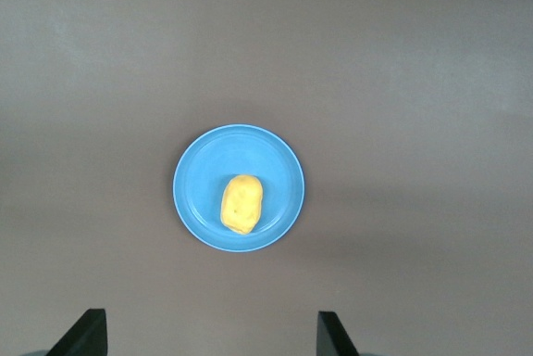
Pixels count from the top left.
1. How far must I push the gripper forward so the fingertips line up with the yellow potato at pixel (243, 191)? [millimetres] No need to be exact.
360 mm.
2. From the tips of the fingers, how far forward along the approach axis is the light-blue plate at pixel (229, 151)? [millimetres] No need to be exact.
393 mm.
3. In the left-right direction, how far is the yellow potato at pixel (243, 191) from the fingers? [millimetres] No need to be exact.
Right by 21 mm.
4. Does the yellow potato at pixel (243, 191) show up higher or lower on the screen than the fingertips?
Higher.
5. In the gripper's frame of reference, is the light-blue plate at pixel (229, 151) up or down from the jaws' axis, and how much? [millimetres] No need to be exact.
Up by 70 mm.
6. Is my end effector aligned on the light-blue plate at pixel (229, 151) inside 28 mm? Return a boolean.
False
